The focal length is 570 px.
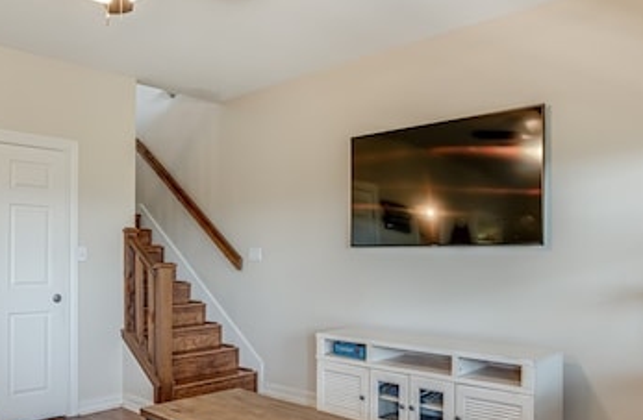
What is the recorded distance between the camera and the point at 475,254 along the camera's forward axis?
357 cm

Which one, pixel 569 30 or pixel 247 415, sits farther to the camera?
pixel 569 30

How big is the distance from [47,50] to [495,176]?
3138 mm

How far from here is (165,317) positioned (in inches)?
160

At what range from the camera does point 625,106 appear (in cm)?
307

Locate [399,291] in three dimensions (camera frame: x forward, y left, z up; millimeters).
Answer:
(3911, -532, -569)

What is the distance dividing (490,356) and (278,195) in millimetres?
2291

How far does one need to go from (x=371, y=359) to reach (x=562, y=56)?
2082mm

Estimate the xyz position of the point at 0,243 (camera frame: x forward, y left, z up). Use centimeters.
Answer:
(381, 221, -23)

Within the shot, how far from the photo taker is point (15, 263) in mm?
3876

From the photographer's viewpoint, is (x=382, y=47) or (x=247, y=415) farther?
(x=382, y=47)

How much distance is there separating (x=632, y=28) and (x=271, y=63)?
2343 mm

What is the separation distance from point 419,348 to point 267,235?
1.89 meters

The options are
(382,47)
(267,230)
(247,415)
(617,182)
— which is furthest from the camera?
(267,230)

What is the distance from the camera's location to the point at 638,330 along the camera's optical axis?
2970 mm

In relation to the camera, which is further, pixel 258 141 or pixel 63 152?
pixel 258 141

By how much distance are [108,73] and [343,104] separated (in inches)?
73.3

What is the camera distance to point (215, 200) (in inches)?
205

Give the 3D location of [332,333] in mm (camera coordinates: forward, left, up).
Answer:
(3717, -68, -826)

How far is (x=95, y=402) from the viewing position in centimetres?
424

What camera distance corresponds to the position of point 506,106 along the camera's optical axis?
3.49 metres

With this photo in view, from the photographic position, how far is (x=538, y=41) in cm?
337

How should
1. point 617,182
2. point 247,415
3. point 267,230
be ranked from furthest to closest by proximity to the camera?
1. point 267,230
2. point 617,182
3. point 247,415
